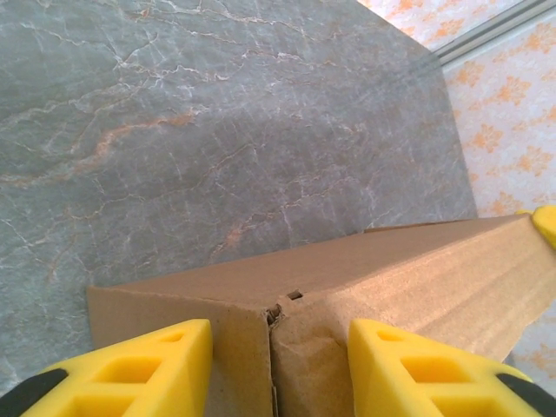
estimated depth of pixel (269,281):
12.4 centimetres
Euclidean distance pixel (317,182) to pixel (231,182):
10.7 centimetres
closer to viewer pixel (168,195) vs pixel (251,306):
pixel (251,306)
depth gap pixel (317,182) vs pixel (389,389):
29.3 centimetres
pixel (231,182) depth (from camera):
28.3 centimetres
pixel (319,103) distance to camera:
38.7 centimetres
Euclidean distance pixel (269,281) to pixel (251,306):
3.7 centimetres
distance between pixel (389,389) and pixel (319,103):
36.1 centimetres
